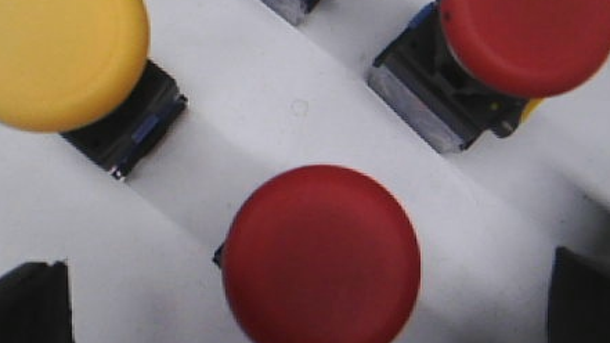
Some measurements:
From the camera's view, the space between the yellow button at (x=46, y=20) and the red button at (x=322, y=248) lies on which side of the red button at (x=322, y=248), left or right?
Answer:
left
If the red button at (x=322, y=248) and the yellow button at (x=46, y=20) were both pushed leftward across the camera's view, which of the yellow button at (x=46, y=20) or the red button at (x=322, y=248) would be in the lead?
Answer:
the yellow button
